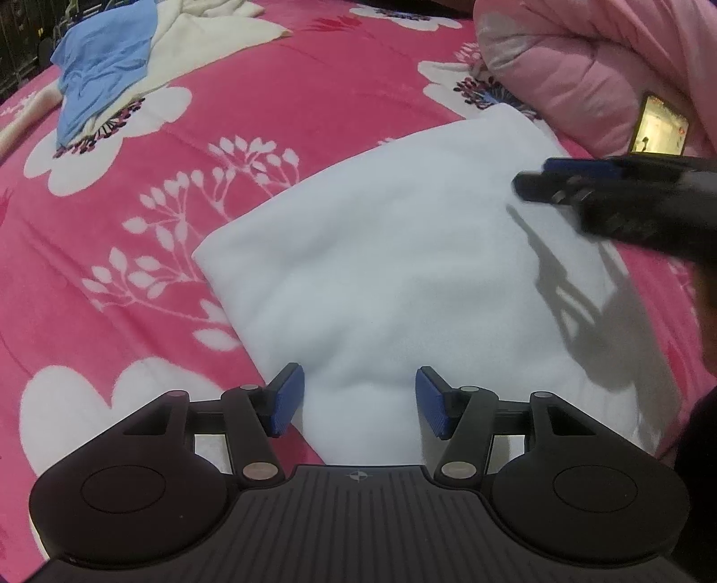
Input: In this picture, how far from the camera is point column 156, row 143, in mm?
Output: approx. 235 millimetres
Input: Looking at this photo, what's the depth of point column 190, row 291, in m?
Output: approx. 0.180 metres
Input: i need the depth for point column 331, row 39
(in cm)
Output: approx. 37.1 centimetres
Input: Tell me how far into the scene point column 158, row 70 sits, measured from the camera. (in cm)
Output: approx. 29.8 centimetres
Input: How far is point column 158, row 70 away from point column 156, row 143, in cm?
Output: approx. 18.1 centimetres
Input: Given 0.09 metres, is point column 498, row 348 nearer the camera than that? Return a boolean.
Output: false
